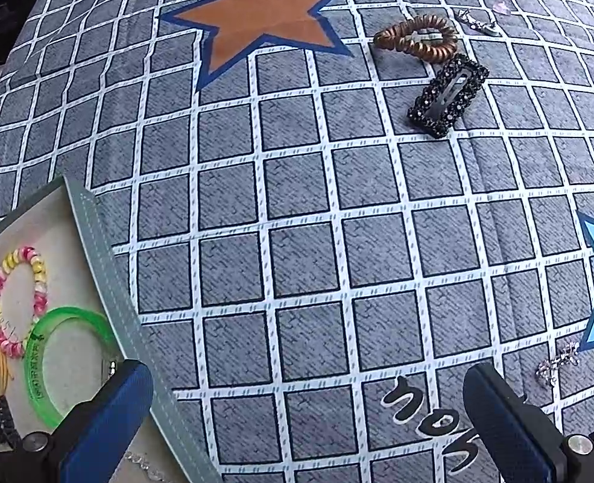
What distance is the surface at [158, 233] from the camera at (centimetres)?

20.7 centimetres, roughly.

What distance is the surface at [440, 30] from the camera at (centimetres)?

22.2 centimetres, roughly.

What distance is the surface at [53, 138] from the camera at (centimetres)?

24.0 centimetres, roughly.

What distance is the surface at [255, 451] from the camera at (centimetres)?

17.2 centimetres, roughly.

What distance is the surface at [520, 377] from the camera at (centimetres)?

17.1 centimetres, roughly.

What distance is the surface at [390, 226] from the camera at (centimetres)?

19.9 centimetres, roughly.

